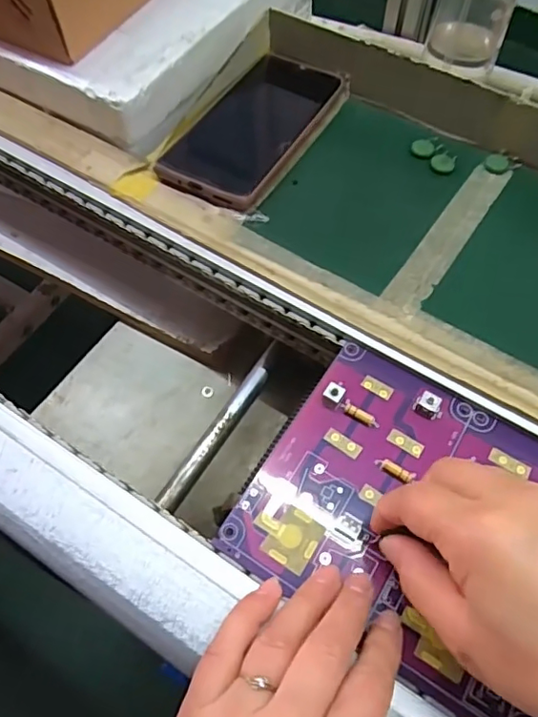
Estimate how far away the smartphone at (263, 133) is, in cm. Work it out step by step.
Opposite edges: (194, 195), (319, 70)
Real size across the view ~ 13.1 cm
Size in pixels = sqrt((319 - 194)**2 + (195 - 70)**2) = 177 px
Focal length ~ 560 px
Distance from the camera = focal length * real size / size in pixels = 560 * 13.1 / 177 = 41.4 cm
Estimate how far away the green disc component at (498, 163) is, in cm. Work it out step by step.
Opposite edges: (483, 164), (510, 164)
Real size across the view ~ 2.0 cm
Size in pixels = 510 - 483 = 27 px
Distance from the camera = focal length * real size / size in pixels = 560 * 2.0 / 27 = 41.5 cm
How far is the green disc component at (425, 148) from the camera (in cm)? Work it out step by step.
Opposite edges: (410, 147), (441, 147)
Real size across the view ~ 2.3 cm
Size in pixels = 441 - 410 = 31 px
Distance from the camera = focal length * real size / size in pixels = 560 * 2.3 / 31 = 41.5 cm
